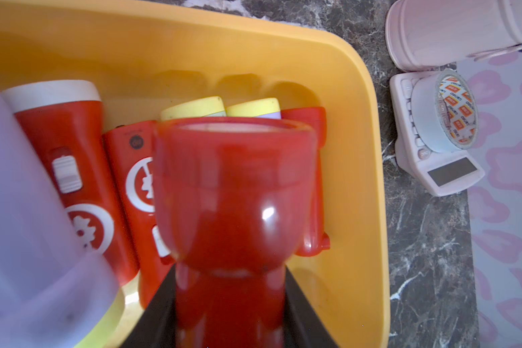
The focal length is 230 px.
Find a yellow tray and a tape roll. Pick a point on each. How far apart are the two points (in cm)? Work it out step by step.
Yellow tray: pixel (160, 56), depth ≈ 14.1 cm
Tape roll: pixel (456, 127), depth ≈ 27.7 cm
Difference in the image plane ≈ 32.3 cm
Depth difference = 27.7 - 14.1 = 13.6 cm
Total distance = sqrt(difference in the image plane^2 + depth difference^2) = sqrt(32.3^2 + 13.6^2) = 35.0 cm
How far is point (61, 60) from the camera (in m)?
0.13
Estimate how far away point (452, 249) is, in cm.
34.5
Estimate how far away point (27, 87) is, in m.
0.11
